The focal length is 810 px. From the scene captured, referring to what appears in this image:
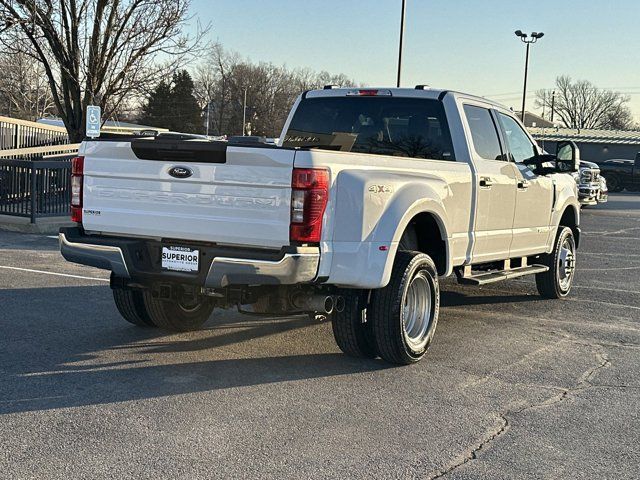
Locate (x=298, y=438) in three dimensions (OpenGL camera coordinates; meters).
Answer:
(-0.12, -1.10, -4.46)

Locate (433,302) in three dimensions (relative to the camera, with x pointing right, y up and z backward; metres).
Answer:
(0.92, -0.50, -6.51)

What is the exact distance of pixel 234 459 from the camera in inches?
162

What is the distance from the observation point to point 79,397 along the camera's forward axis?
504 centimetres

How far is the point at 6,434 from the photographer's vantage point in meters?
4.34

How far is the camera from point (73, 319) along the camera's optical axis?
7.31 meters

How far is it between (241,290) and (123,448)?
1.70 metres

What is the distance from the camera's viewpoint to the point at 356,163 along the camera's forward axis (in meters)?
5.54

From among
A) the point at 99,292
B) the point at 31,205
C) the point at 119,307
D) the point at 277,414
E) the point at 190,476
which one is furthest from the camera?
the point at 31,205

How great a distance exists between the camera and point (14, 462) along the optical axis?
156 inches

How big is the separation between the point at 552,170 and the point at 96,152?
15.9 ft

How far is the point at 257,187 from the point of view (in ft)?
17.4

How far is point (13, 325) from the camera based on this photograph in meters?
6.95

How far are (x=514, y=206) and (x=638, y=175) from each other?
34.4 metres

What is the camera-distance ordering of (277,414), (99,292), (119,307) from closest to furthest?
(277,414) → (119,307) → (99,292)

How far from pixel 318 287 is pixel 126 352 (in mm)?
1637

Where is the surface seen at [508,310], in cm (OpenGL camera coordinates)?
(203, -76, -868)

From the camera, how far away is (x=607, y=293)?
1002cm

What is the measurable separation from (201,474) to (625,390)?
3.26 metres

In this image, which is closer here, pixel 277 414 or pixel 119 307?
pixel 277 414

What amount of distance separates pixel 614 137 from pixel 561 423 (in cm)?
6985

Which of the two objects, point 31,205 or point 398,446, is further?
point 31,205

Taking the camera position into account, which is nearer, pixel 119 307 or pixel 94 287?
pixel 119 307
